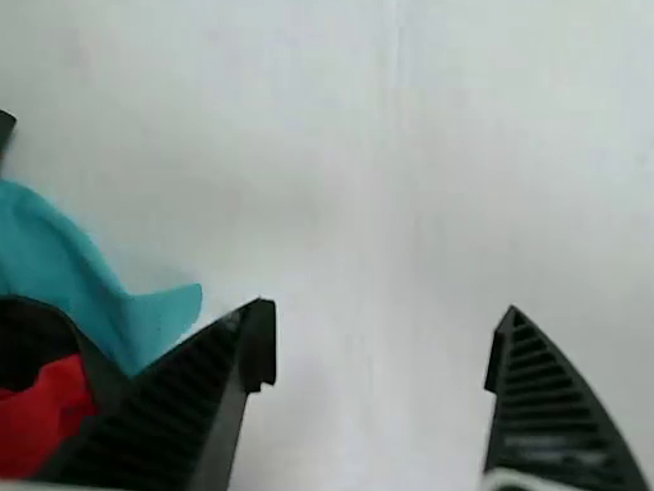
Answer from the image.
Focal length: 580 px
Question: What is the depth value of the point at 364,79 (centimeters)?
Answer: Roughly 19 cm

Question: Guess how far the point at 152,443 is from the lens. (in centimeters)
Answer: Roughly 9 cm

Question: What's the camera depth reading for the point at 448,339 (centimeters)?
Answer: Roughly 19 cm

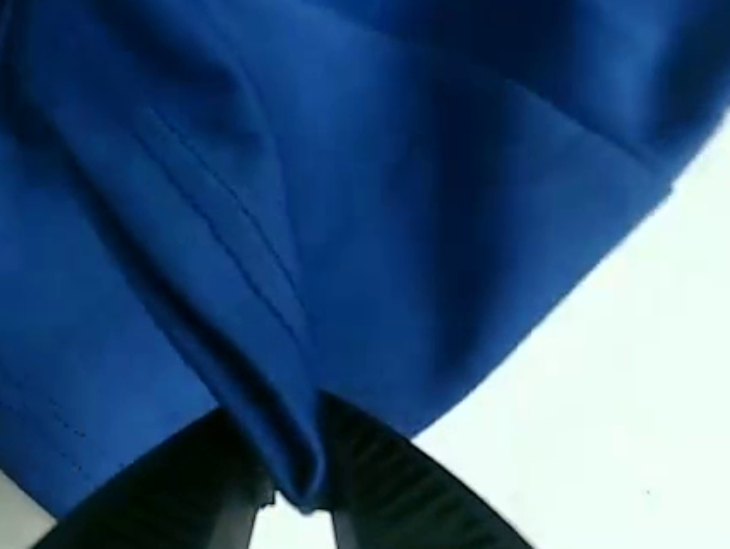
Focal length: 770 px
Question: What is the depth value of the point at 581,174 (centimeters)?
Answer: Roughly 17 cm

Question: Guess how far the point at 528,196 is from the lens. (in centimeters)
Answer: Roughly 17 cm

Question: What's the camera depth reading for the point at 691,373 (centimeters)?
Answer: Roughly 19 cm

